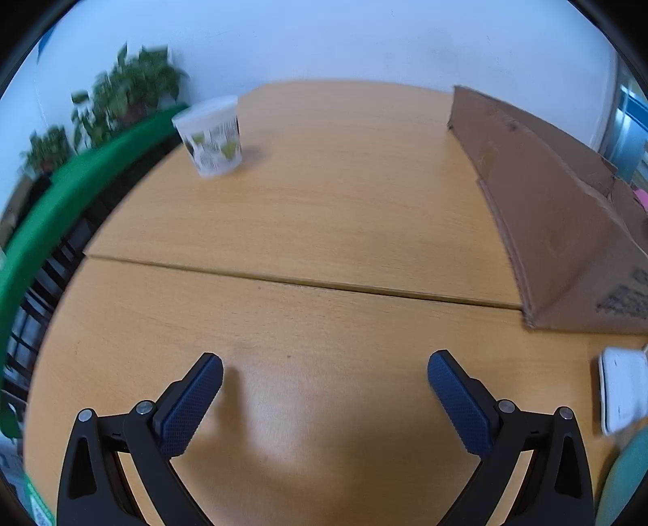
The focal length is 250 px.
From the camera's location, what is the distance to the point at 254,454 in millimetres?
86

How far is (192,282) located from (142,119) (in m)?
0.893

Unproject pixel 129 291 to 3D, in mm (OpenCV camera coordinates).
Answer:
(-138, 7, 136)

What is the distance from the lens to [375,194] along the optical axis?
180mm

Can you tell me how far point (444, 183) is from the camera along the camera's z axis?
0.626 feet

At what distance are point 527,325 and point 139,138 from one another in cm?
94.2

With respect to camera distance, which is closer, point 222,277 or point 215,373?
point 215,373

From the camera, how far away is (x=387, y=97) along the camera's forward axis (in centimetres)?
38.2

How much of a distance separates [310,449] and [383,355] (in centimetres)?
5.4

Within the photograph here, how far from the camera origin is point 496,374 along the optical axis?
0.099 metres

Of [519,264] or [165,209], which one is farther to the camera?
[165,209]

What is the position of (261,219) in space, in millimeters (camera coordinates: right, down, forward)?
(-43, -42, 164)

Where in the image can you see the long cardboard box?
(559, 227)

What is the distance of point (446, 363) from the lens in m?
0.087

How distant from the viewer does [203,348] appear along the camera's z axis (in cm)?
11.5

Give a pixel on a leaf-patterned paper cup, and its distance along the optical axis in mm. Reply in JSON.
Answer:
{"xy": [212, 138], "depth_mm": 191}

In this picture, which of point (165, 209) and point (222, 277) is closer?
point (222, 277)

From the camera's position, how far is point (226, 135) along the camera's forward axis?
0.635 ft

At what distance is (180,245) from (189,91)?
38.99 inches

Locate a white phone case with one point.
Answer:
(622, 391)
